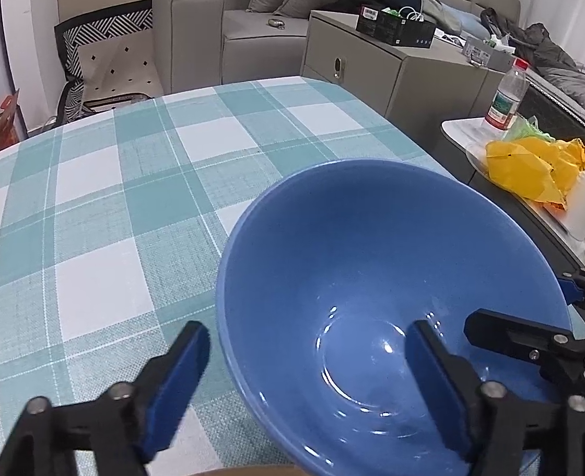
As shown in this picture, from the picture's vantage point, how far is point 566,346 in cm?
8.8

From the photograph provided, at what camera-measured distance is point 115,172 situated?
291mm

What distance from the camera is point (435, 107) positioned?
28.80 inches

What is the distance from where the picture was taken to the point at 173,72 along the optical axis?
94.5cm

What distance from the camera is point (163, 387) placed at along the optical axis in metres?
0.07

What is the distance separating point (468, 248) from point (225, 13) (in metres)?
1.54

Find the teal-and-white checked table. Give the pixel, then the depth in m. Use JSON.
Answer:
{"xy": [50, 227], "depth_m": 0.236}

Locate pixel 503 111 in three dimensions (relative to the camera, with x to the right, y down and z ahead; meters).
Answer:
(0.509, -0.310, 0.610)

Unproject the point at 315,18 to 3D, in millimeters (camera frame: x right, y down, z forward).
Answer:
(61, -654, 792)

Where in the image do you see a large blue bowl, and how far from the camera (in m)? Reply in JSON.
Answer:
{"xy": [363, 279], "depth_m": 0.191}

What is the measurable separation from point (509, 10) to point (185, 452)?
3620 mm

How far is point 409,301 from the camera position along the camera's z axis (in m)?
0.19

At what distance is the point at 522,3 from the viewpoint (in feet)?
6.34

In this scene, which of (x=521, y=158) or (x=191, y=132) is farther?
(x=521, y=158)

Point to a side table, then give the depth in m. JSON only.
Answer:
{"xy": [463, 138], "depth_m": 0.634}

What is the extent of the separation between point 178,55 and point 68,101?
0.75 meters

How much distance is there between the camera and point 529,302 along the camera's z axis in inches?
5.39

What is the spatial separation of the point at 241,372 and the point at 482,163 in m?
0.65

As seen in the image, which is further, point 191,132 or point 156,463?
point 191,132

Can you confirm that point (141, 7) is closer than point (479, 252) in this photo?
No
